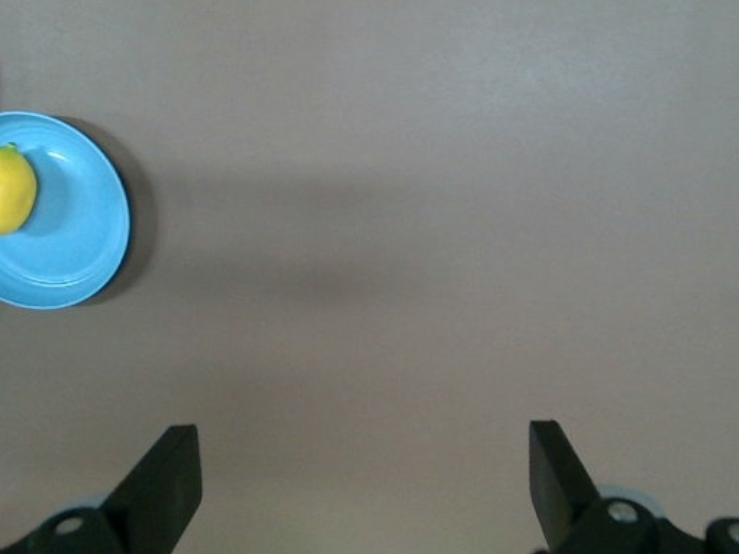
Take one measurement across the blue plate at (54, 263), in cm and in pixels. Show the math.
True size: about 19.8 cm
Opposite edges: (33, 113), (33, 308)
Apparent size = 308 - 113 = 195 px
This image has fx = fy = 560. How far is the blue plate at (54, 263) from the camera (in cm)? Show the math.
Depth = focal length * true size / apparent size = 560 * 19.8 / 195 = 56.9 cm
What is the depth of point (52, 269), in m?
0.574
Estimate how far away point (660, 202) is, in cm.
54.5
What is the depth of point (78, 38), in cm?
53.2
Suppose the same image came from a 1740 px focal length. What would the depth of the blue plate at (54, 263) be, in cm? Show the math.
Depth = focal length * true size / apparent size = 1740 * 19.8 / 195 = 176.7 cm
